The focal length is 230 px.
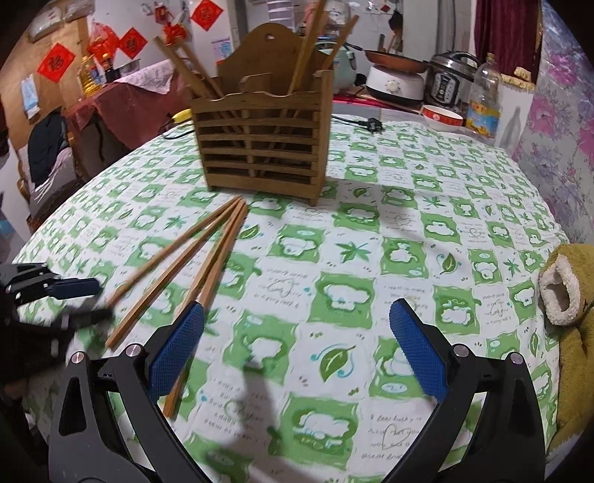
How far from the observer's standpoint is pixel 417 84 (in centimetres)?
59.4

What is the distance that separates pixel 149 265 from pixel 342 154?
301 mm

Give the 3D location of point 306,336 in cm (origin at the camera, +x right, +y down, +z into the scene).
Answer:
(0.6, 6.4, 13.9)

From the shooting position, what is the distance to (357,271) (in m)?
0.174

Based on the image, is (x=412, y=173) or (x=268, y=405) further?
(x=412, y=173)

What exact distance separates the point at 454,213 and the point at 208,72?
2769 mm

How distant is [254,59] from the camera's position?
0.197 metres

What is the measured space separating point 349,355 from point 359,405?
3.5 centimetres

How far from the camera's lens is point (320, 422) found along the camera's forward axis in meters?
0.097

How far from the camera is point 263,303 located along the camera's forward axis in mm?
158

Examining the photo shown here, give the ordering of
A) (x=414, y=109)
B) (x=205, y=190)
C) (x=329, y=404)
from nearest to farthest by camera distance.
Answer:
(x=329, y=404) → (x=205, y=190) → (x=414, y=109)

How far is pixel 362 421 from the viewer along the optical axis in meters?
0.095

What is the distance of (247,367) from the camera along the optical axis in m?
0.124

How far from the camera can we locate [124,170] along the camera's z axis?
35.3cm

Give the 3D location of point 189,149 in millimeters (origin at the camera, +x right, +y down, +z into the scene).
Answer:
(-206, -168, 378)

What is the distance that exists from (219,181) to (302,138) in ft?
0.389
